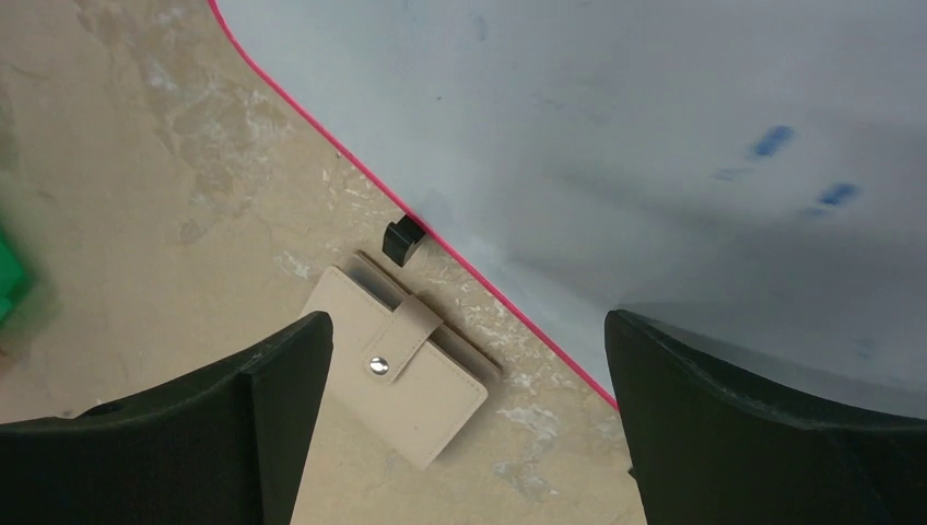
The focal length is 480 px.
- Width of the strap at (403, 334) please. In m, please. A rough figure will do. Leave out the unit.
= 0.02
- From where this photo was taken, how far away is the strap at (403, 334)? In m, please. A rough figure will do. Leave out the unit.
= 0.24
- Quick check: width of the wallet at (410, 376)? In m, please. A rough figure will do. Leave out the unit.
= 0.10
- please estimate depth for the wallet at (410, 376)
In m, please. A rough figure will do. Leave out the unit.
= 0.24
